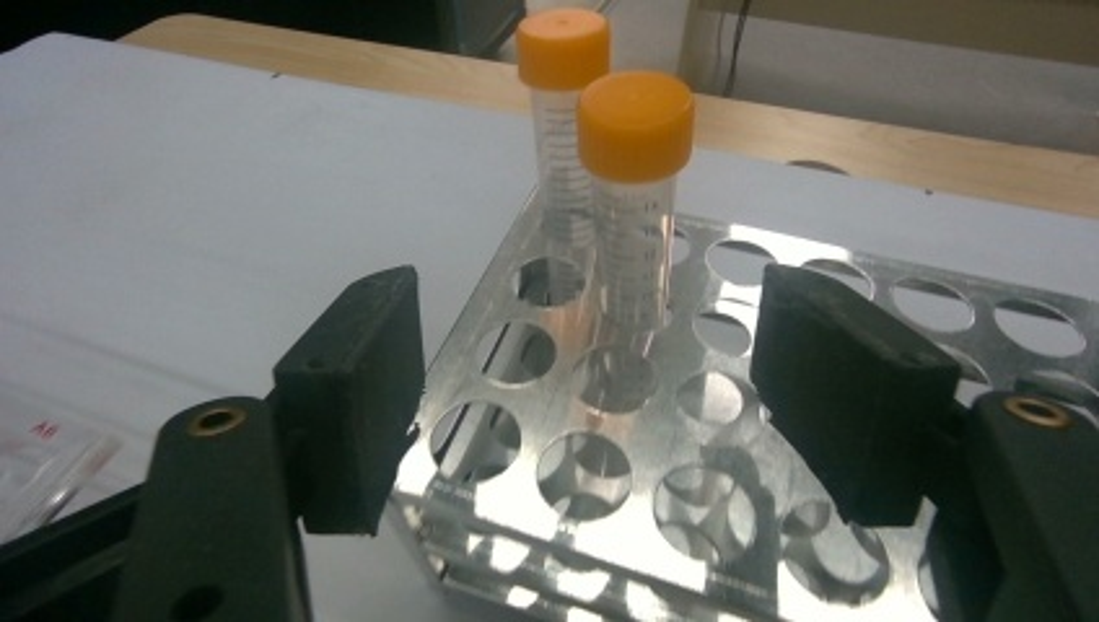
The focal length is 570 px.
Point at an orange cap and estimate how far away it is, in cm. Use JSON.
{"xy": [563, 37], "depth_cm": 11.9}
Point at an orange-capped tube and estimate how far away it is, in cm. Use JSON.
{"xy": [636, 112], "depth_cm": 9.5}
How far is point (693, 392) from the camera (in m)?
0.122
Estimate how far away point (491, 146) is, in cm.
31.8
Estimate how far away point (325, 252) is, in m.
0.261
